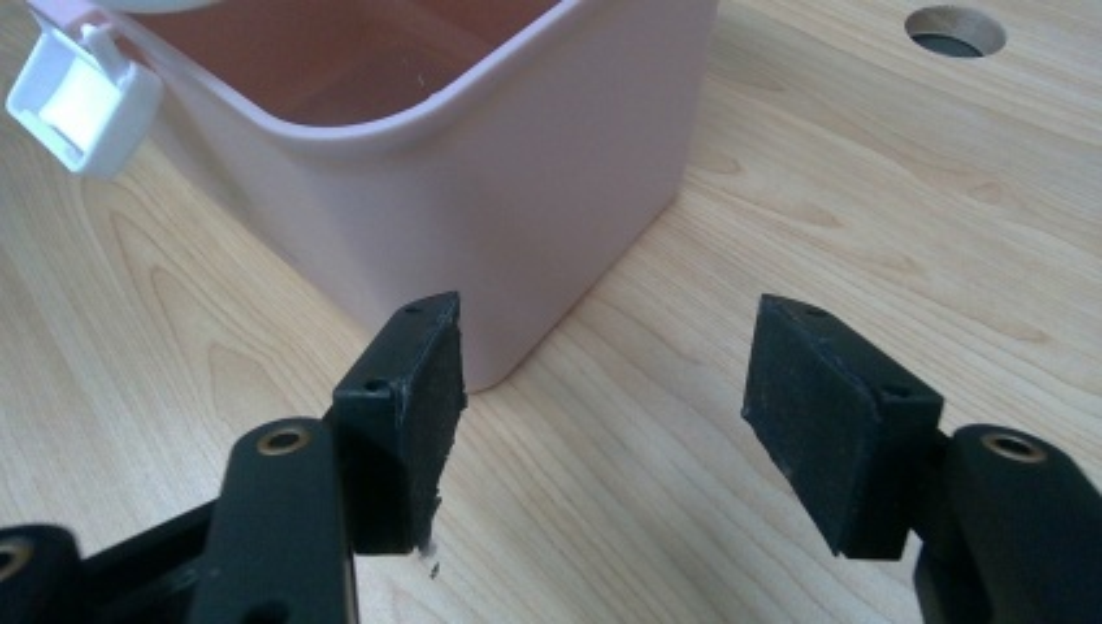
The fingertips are 9.4cm off the table.
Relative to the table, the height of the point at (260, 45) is 3.7cm.
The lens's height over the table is 19.3cm.
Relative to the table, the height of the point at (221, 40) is 4.7cm.
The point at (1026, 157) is 0.0cm above the table.
